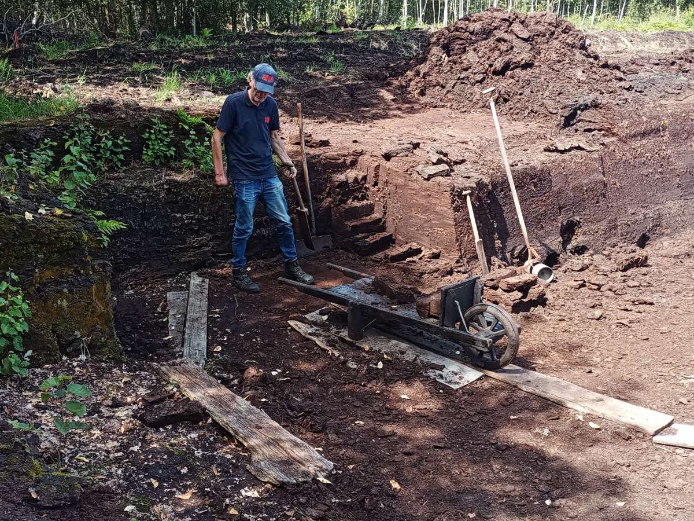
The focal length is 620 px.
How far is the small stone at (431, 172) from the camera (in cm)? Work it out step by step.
Endpoints: (416, 172), (451, 169)
True size ≈ 37.7 cm
Apparent size = √((451 - 416)² + (172 - 169)²) = 35 px
Distance from the camera = focal length × true size / apparent size = 620 × 37.7 / 35 = 667.8 cm
